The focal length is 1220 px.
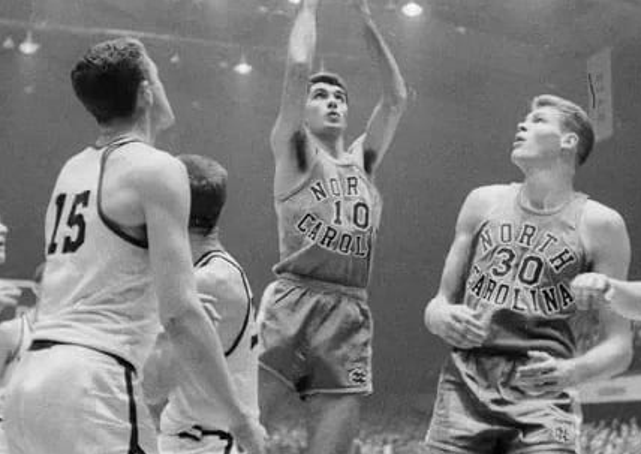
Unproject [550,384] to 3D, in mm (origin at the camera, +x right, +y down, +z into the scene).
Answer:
(590, 404, 3135)

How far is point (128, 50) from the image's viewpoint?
2429 millimetres

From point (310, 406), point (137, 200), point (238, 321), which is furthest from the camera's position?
point (310, 406)

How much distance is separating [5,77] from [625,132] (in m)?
7.57

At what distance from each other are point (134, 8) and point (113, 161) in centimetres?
1041

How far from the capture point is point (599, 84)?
312 inches

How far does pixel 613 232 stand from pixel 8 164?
10789mm

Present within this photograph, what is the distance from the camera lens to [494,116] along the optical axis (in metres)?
11.1

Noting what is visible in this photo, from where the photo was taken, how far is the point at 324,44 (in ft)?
38.9

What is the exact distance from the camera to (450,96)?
11.6 meters

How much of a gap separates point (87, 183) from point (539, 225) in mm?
1498

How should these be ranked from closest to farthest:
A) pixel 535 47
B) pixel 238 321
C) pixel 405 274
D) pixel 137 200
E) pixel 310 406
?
pixel 137 200, pixel 238 321, pixel 310 406, pixel 535 47, pixel 405 274

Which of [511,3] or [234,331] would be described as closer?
[234,331]

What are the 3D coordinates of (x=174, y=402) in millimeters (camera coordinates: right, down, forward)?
(-362, 434, 3030)

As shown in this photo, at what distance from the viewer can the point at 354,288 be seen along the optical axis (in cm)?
413

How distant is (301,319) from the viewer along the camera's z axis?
401cm

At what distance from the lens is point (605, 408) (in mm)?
10842

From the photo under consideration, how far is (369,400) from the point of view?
13538 millimetres

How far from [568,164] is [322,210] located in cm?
97

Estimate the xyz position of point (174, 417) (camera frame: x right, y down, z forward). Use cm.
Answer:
(-36, 47, 300)

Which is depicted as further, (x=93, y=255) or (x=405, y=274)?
(x=405, y=274)

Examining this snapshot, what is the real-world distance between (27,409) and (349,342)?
1.90 meters

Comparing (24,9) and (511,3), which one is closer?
(511,3)
